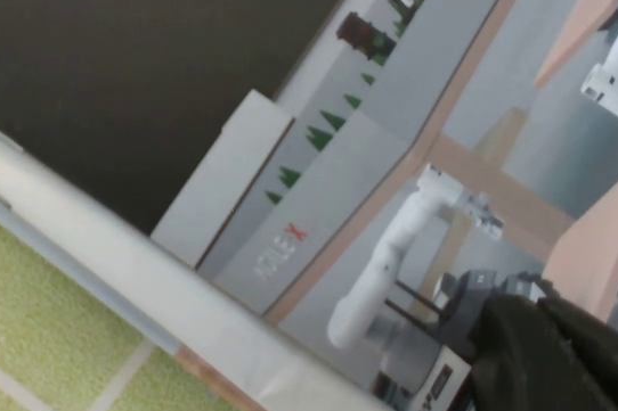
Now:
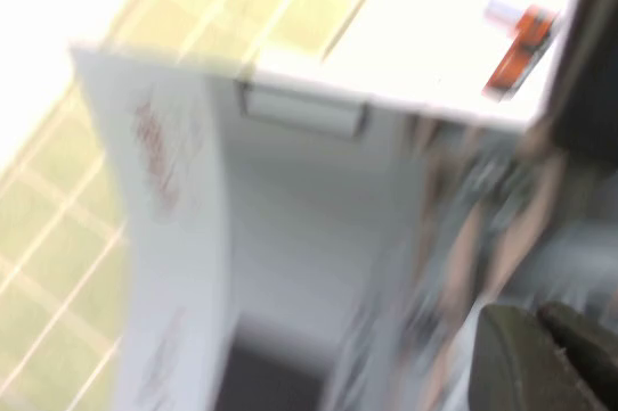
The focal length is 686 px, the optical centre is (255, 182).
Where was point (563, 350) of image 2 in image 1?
on the gripper
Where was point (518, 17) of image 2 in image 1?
out of view
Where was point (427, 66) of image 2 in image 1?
out of view
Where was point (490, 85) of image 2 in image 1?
out of view
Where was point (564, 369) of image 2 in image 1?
on the gripper
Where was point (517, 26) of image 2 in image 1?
out of view
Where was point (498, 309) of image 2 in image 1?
on the gripper
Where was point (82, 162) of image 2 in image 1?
out of view
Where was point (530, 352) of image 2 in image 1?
on the gripper
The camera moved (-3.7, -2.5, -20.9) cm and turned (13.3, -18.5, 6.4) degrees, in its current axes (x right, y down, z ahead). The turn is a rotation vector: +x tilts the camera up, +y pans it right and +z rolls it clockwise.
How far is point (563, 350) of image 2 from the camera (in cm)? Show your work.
Same point in image 1: it moves with the camera, so can't triangulate
Depth by eye: about 9.5 cm
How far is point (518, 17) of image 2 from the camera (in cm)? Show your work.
Same point in image 1: out of view, so can't triangulate
Depth by eye: about 39.3 cm
